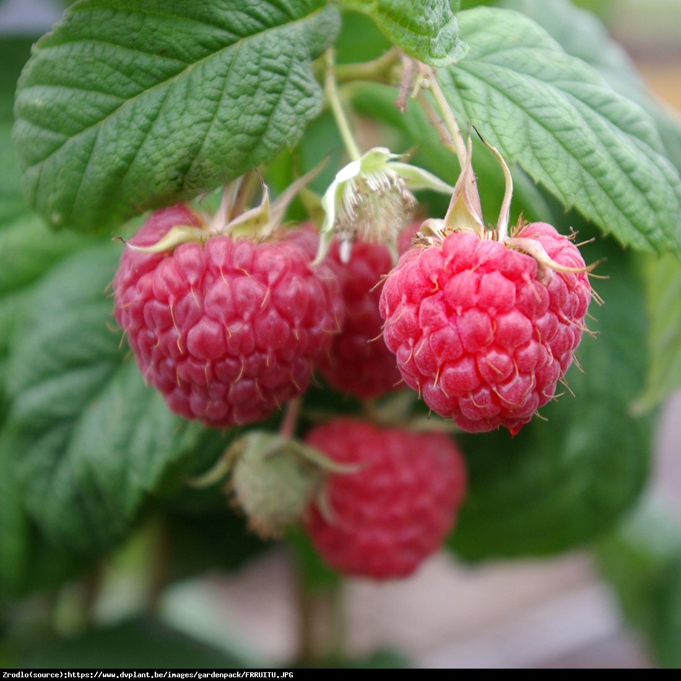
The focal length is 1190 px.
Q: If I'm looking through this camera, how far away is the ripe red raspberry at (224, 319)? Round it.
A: 11 cm
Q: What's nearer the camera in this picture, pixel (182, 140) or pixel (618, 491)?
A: pixel (182, 140)
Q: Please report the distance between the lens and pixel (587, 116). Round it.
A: 11 cm
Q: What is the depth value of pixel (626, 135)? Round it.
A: 12 cm
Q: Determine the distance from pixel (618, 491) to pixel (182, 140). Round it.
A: 8 cm
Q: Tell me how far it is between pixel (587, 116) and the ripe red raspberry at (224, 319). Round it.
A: 4 cm
